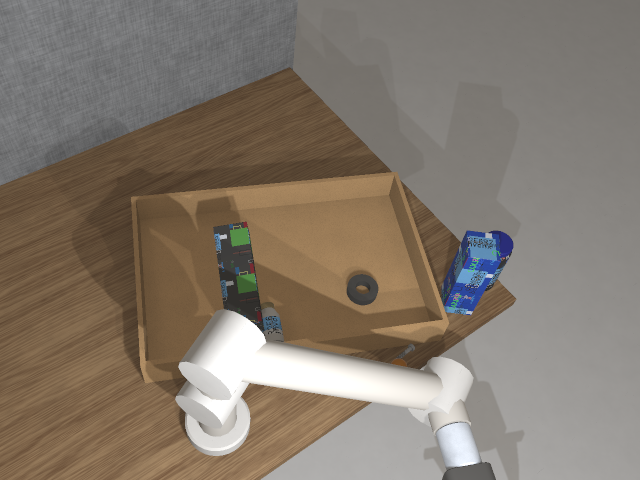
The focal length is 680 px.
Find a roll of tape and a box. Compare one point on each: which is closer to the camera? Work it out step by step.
Roll of tape: pixel (362, 282), depth ≈ 146.0 cm
Box: pixel (238, 271), depth ≈ 132.2 cm
Comparison: 132.2 < 146.0
Answer: box
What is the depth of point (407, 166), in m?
2.525
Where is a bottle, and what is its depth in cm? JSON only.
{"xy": [271, 322], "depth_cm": 134.9}
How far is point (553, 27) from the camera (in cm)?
310.2
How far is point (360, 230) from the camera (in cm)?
155.7
